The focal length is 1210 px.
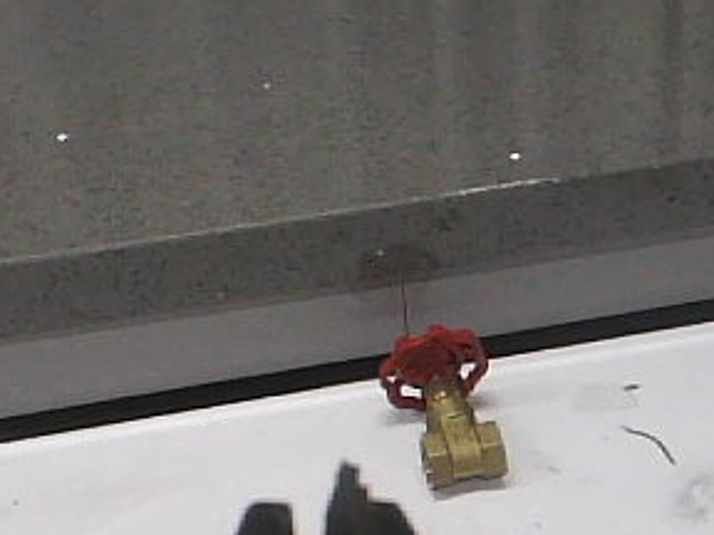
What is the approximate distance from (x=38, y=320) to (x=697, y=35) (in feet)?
1.408

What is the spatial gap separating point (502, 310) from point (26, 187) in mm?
255

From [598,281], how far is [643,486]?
5.09 inches

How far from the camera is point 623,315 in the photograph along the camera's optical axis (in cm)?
63.4

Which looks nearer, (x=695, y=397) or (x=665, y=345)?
(x=695, y=397)

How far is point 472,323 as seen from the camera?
0.616 metres

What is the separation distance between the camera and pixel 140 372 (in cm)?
59.8

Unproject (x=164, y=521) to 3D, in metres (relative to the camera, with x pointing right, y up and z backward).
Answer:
(-0.085, -0.112, -0.530)

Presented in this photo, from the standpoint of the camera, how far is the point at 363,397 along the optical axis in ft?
1.980

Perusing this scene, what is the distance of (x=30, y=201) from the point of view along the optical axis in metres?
0.617

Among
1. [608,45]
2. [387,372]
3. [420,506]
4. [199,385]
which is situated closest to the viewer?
[420,506]

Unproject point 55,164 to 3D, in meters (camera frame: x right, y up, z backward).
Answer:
(-0.164, 0.056, -0.659)

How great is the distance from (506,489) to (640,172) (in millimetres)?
169

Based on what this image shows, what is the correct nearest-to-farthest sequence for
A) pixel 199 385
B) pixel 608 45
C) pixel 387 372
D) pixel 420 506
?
pixel 420 506 → pixel 387 372 → pixel 199 385 → pixel 608 45

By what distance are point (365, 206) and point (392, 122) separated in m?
0.107

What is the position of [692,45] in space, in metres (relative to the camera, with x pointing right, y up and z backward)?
(0.199, 0.131, -0.734)

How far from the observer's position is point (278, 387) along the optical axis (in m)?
0.614

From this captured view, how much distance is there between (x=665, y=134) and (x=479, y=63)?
0.159 metres

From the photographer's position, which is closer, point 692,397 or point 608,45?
point 692,397

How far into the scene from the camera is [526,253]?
60.1 cm

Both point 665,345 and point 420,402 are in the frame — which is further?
point 665,345

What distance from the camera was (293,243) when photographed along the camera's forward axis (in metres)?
0.576

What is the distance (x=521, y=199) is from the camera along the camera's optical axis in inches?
23.05
